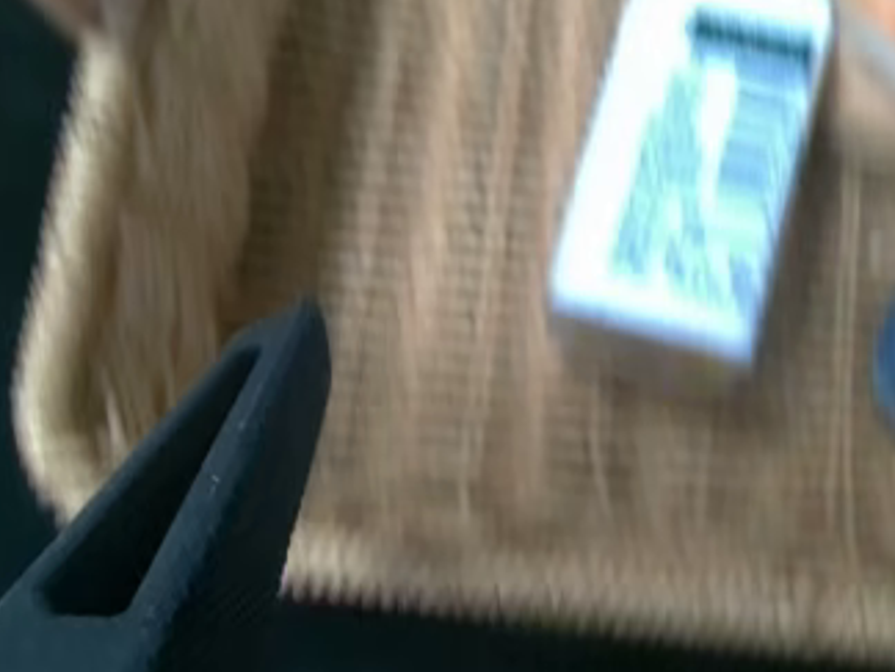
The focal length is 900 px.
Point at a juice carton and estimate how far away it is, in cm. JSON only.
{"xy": [691, 153], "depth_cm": 17.6}
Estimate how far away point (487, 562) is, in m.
0.165
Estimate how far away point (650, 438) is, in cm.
21.3
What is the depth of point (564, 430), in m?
0.213
